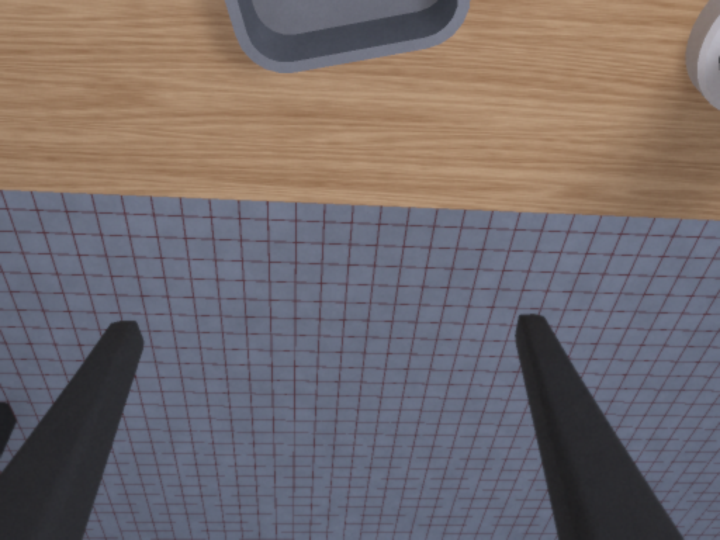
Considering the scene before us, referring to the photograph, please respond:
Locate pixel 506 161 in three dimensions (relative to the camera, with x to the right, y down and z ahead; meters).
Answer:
(0.099, -0.073, 0.440)

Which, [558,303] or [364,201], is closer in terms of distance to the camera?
[364,201]

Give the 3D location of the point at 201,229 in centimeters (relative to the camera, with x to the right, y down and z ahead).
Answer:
(-31.5, -8.0, 130.1)

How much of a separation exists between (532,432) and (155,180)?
1.567 metres

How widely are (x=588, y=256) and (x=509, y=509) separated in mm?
1053

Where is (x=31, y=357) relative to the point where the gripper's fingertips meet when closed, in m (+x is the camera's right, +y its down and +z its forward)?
(-0.767, 0.195, 1.409)

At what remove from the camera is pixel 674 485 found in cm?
200.2

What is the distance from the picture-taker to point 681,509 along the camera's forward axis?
2.102 metres

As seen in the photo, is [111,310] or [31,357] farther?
[31,357]

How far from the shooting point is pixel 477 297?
144.5 centimetres

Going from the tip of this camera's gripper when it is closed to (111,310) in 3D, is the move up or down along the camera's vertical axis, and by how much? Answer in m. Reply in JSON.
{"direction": "down", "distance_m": 0.077}

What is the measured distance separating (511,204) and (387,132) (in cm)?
10.7

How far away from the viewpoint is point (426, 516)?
6.849ft

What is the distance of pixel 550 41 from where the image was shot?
1.268 feet

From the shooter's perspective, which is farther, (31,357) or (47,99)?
(31,357)

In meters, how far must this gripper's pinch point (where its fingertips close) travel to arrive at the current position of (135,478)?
1.972

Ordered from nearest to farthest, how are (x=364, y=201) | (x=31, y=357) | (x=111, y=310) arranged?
1. (x=364, y=201)
2. (x=111, y=310)
3. (x=31, y=357)

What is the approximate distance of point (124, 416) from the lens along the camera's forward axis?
1698mm

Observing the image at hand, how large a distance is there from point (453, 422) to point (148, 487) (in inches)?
36.30

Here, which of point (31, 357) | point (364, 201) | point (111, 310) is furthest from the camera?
point (31, 357)

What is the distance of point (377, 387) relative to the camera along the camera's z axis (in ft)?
5.399

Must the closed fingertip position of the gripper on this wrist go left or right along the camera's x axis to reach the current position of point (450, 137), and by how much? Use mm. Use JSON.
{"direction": "right", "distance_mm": 66}

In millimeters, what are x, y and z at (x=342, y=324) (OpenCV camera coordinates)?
(-40, 124, 1490)

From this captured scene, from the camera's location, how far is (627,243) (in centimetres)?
135.5

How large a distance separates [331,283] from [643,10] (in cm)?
106.9

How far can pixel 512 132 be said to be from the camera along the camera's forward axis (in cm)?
42.6

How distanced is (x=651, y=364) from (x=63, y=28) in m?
1.574
